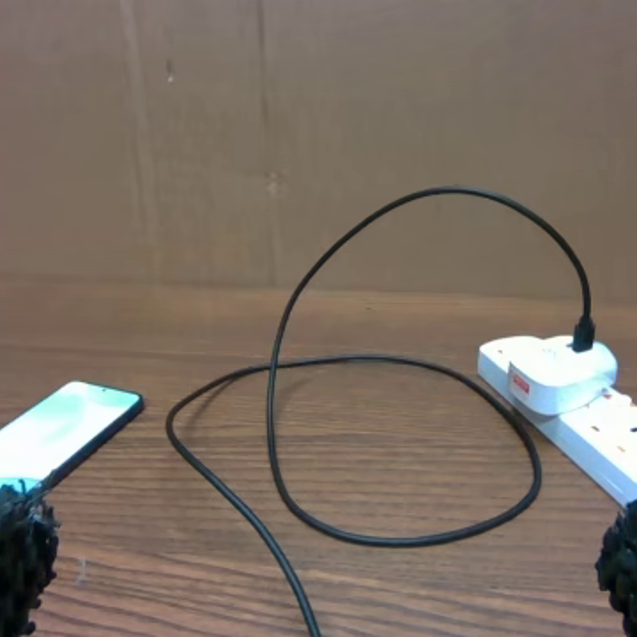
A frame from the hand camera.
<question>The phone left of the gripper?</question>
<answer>yes</answer>
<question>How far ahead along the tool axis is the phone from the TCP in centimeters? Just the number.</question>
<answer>24.3</answer>
